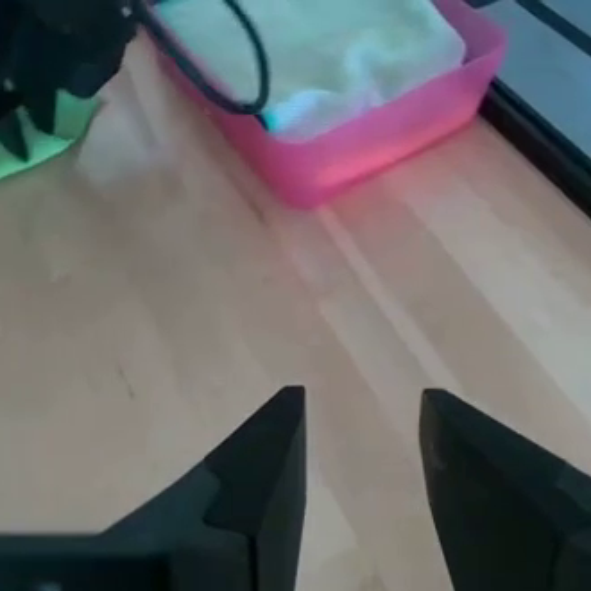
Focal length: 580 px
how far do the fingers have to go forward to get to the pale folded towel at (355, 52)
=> 14 inches
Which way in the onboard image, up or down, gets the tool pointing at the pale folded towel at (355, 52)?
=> up
